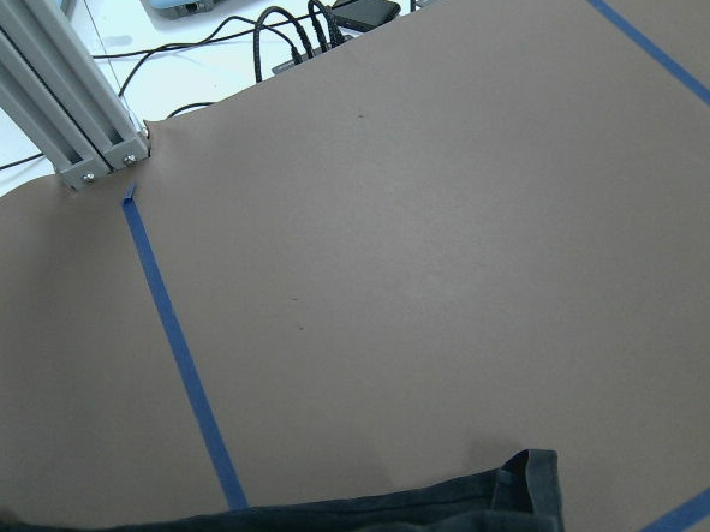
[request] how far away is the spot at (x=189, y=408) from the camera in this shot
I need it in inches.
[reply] 13.0 inches
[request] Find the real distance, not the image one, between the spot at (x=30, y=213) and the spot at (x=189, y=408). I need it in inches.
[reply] 8.4 inches
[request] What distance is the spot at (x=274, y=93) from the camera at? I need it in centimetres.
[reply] 44.9 centimetres
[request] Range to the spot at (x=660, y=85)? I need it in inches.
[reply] 16.0 inches
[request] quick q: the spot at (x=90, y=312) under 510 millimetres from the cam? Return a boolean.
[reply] true
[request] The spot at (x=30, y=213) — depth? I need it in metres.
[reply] 0.418 metres
